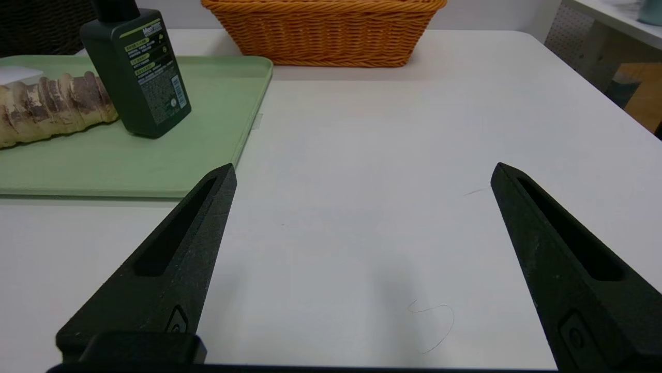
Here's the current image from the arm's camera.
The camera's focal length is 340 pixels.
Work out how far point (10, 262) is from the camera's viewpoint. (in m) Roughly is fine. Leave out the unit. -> 0.22
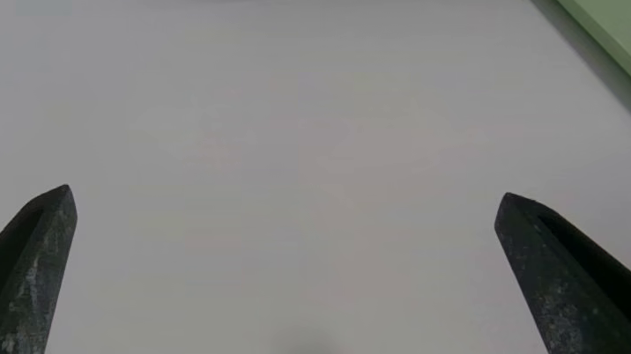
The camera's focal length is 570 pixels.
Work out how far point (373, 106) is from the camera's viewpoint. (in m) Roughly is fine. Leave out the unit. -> 0.30
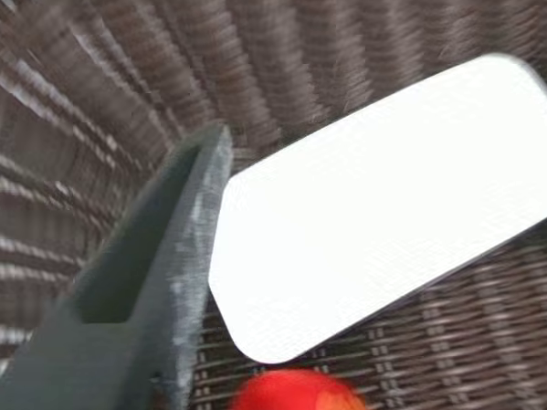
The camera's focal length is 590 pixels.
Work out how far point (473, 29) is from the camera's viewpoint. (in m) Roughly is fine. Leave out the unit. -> 0.20
